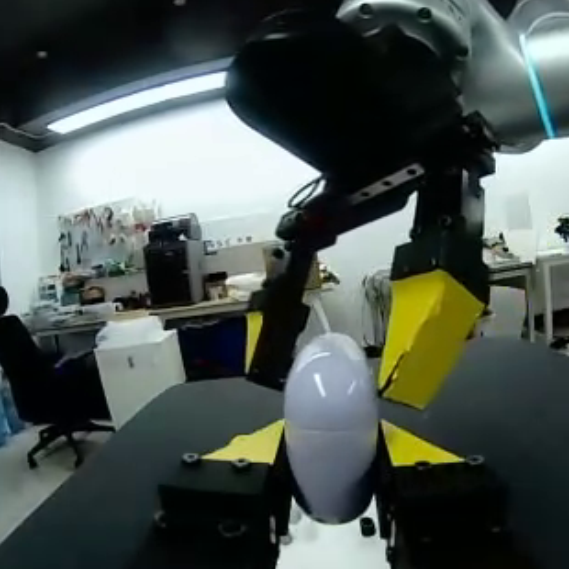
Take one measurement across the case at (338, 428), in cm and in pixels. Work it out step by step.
True span ~ 2.4 cm
Edge pixels: (283, 428), (379, 428)
Span in the image = 379 - 283 = 96 px
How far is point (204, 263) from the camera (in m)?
2.903
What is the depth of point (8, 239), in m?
2.533
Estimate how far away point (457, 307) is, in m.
0.108
